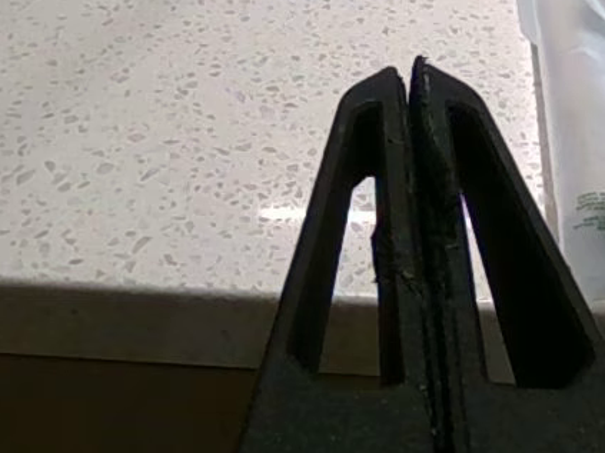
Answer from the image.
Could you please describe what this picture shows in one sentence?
A black gripper with its fingers closed is in front of a pale speckled counter, with a whitish, translucent plastic item partly visible at the right edge.
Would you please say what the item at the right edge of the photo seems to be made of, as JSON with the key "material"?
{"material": "plastic"}
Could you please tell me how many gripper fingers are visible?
There are two gripper fingers visible.
From where this photo was taken, how far away is the spot at pixel 198,286?
28.5 centimetres
